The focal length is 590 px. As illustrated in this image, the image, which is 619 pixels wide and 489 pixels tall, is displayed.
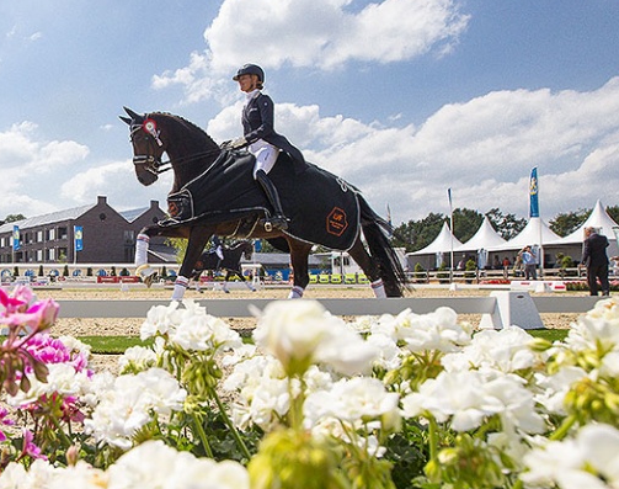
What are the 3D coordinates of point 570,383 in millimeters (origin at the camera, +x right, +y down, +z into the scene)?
(402, 214, 926)

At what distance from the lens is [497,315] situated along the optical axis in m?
8.37

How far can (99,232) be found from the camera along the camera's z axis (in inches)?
2532

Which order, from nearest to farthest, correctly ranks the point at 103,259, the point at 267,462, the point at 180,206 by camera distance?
the point at 267,462
the point at 180,206
the point at 103,259

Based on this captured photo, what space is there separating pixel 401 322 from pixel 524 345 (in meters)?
0.27

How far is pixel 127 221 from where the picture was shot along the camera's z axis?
6666 cm

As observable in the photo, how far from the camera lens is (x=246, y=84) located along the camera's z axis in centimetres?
780

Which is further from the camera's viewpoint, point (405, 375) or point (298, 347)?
point (405, 375)

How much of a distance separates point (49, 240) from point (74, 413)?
7209 centimetres

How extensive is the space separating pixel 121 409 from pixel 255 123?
671 cm

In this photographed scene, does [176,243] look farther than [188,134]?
Yes

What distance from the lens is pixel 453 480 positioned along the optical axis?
38.0 inches

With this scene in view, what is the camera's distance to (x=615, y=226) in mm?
27578

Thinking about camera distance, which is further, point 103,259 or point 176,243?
point 103,259

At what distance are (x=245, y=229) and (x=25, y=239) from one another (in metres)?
74.0

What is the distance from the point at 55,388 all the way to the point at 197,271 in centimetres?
796

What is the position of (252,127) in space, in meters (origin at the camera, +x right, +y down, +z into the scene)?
(-0.75, -1.56, 7.71)

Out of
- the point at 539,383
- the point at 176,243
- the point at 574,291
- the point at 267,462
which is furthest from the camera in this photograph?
the point at 176,243

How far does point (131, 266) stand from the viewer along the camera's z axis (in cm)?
4600

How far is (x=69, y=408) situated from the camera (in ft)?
5.78

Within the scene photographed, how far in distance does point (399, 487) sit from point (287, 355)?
121 cm

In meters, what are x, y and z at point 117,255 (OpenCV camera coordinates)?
(-21.60, 1.23, 65.23)

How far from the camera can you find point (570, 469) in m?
0.64
